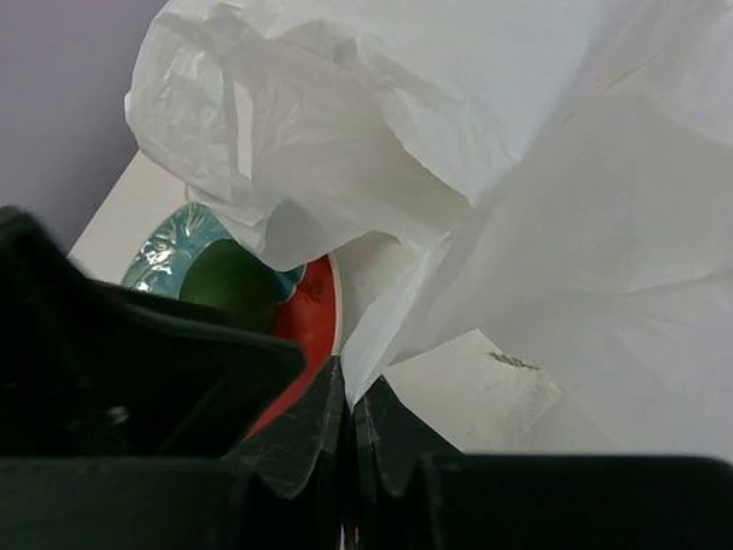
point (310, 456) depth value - 79 mm
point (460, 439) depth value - 294 mm
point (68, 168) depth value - 548 mm
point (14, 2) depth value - 451 mm
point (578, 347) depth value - 277 mm
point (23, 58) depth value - 474 mm
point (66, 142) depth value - 534 mm
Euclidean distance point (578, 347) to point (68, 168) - 504 mm
